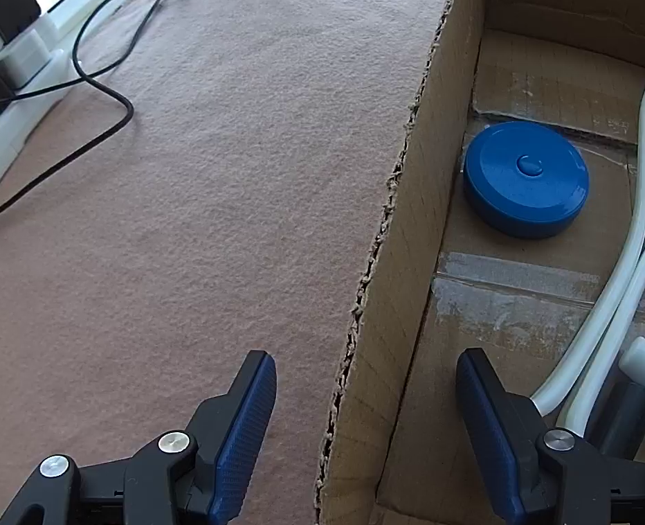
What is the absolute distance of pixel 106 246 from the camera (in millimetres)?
182

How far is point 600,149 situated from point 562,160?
3.5cm

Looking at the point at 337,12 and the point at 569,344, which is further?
the point at 337,12

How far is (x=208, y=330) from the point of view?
15.5 centimetres

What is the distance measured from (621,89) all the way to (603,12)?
0.047 meters

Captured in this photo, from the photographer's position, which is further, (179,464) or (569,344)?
(569,344)

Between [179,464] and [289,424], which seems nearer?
[179,464]

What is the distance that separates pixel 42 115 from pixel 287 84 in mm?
189

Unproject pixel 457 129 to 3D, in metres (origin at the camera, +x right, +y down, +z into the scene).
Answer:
(0.052, -0.052, 0.155)

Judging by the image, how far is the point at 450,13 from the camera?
0.124 metres

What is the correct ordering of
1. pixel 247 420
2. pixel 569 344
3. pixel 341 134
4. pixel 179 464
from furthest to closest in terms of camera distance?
pixel 341 134
pixel 569 344
pixel 247 420
pixel 179 464

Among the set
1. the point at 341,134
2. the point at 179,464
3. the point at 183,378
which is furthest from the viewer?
the point at 341,134

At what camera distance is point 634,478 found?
61mm

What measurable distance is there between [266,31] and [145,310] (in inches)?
7.35

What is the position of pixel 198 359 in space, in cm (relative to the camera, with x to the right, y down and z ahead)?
(-4.6, 3.6, 15.0)

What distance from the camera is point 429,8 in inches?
9.06

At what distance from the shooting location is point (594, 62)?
0.181 metres

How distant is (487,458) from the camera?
0.278 feet

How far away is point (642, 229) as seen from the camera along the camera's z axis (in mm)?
122

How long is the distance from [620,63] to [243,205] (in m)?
0.219

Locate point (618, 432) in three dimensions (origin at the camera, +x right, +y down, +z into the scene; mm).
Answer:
(83, 50, 94)

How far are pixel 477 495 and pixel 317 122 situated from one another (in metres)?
0.167

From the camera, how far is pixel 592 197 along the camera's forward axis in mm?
147
